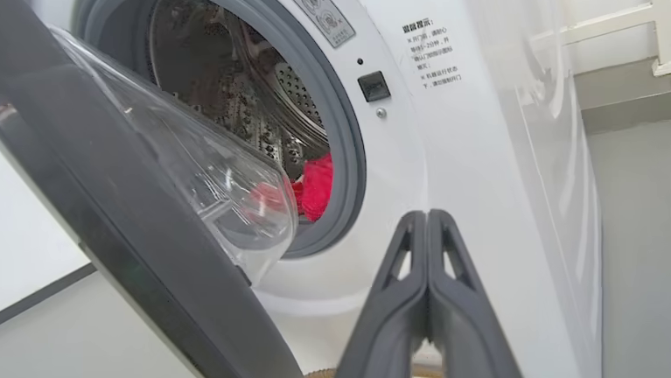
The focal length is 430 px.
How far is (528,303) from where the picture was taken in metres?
0.356

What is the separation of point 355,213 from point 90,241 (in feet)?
0.895

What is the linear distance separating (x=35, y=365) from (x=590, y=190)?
142.6cm

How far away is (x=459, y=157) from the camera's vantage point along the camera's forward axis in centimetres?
30.1

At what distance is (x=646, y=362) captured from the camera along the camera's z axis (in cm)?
46.5

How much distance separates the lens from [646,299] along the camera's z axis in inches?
20.33

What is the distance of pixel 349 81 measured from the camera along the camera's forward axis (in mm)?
337

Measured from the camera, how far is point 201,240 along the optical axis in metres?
0.203

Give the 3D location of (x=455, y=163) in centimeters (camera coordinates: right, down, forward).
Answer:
(8.7, -1.9, 30.7)

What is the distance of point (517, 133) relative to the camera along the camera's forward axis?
28.8 centimetres

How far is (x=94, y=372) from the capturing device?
3.668 ft

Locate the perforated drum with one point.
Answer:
(239, 76)

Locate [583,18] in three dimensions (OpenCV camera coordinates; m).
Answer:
(0.506, -0.349, 0.785)

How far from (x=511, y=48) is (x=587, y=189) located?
1.046 feet

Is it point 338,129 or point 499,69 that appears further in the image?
point 338,129

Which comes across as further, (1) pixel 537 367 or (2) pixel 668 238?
(2) pixel 668 238

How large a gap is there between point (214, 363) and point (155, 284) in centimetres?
4.3

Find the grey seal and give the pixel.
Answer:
(345,129)

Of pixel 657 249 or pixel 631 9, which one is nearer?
pixel 657 249
